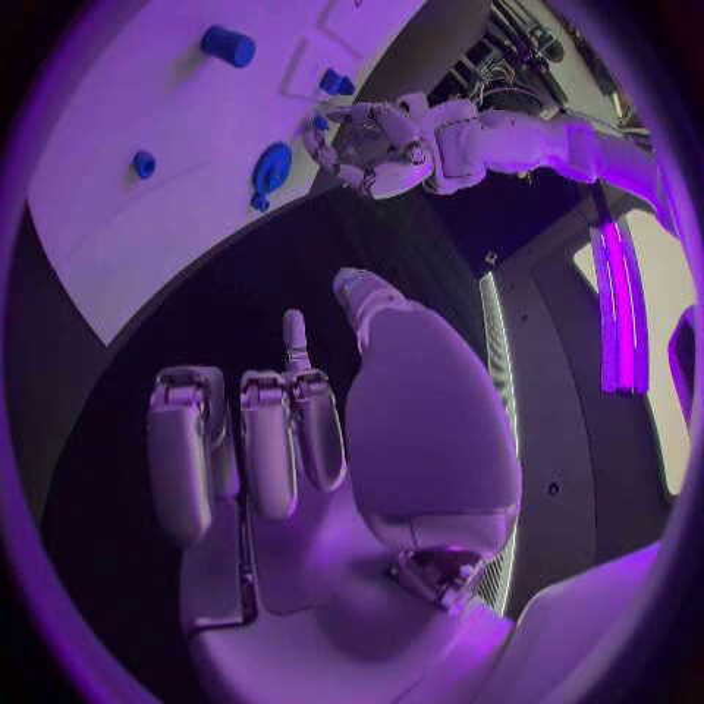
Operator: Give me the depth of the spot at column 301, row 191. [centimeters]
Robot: Around 33.7 cm
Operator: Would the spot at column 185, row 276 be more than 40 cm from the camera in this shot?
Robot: Nope
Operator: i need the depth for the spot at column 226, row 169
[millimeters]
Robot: Around 147 mm
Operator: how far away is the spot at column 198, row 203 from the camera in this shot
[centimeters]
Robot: Around 14.4 cm
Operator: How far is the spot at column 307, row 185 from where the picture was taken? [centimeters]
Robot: Around 33.7 cm
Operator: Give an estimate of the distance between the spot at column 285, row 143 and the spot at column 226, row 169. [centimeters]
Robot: Around 8.9 cm
